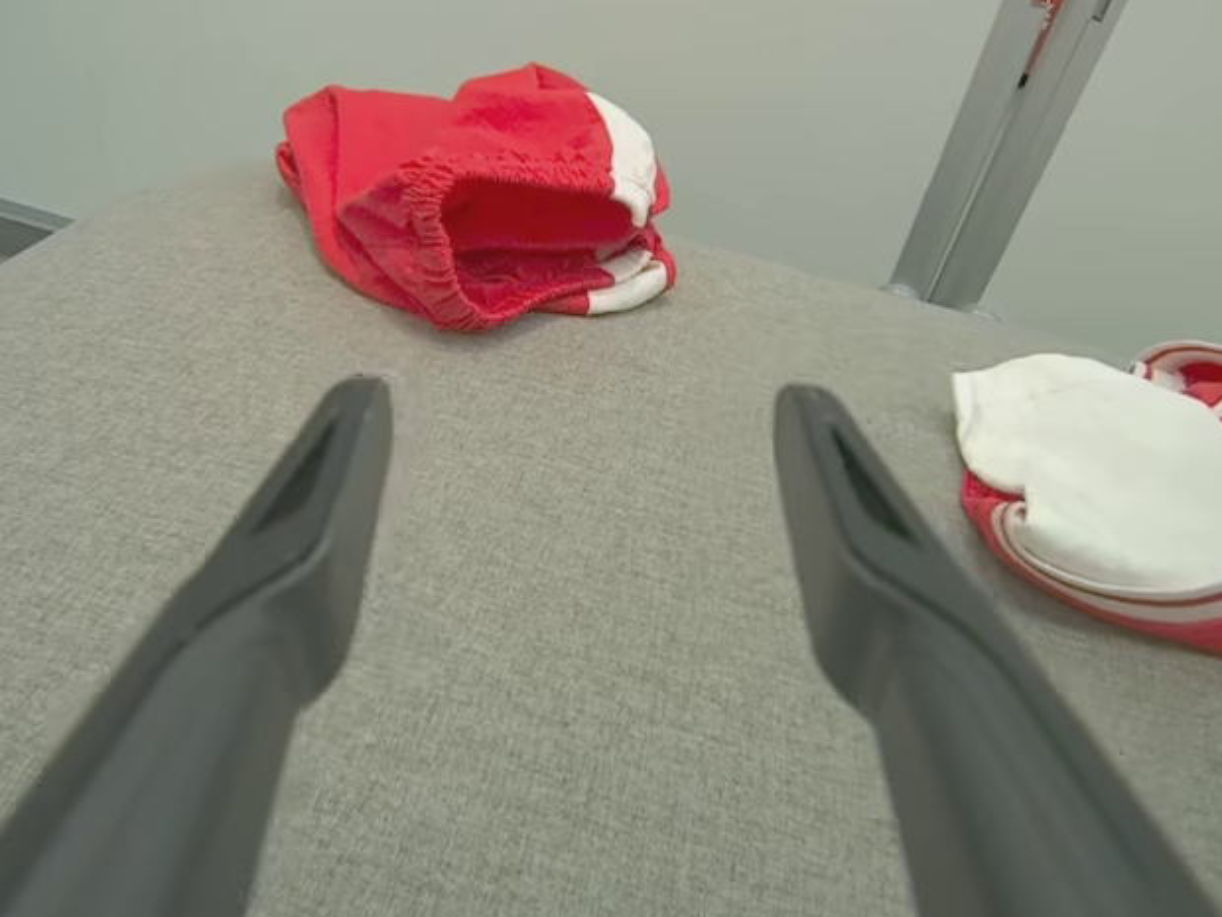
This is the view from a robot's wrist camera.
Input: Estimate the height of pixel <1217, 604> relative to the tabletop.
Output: 1.6 cm
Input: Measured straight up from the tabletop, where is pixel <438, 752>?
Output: 0.0 cm
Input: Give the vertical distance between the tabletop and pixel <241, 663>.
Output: 14.1 cm
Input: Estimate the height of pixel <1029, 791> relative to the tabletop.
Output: 14.8 cm
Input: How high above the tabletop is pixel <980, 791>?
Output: 14.6 cm
